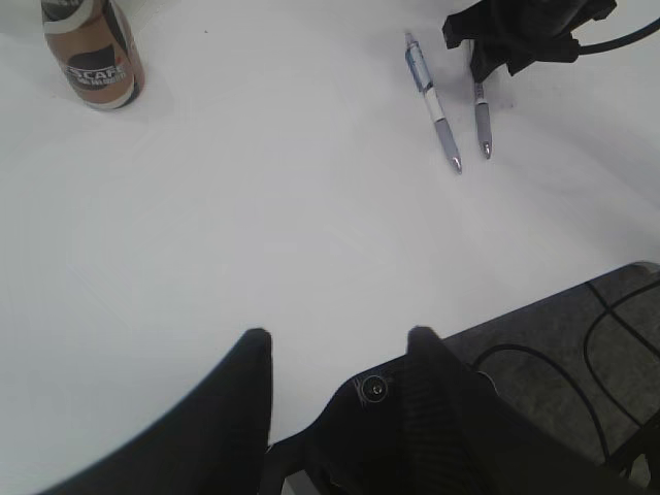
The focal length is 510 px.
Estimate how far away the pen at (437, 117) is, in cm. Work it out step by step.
True size ≈ 14.8 cm
Opposite edges: (405, 33), (458, 172)
Size in the image = sqrt((458 - 405)^2 + (172 - 33)^2) = 149 px
Distance = focal length * true size / size in the image = 510 * 14.8 / 149 = 50.7 cm
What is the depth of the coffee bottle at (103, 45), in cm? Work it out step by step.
True size ≈ 5.3 cm
Opposite edges: (58, 61), (132, 36)
Size in the image = sqrt((132 - 58)^2 + (61 - 36)^2) = 78 px
Distance = focal length * true size / size in the image = 510 * 5.3 / 78 = 34.7 cm
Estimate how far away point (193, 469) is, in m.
0.07
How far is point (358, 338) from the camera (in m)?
0.42
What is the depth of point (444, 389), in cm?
8.9
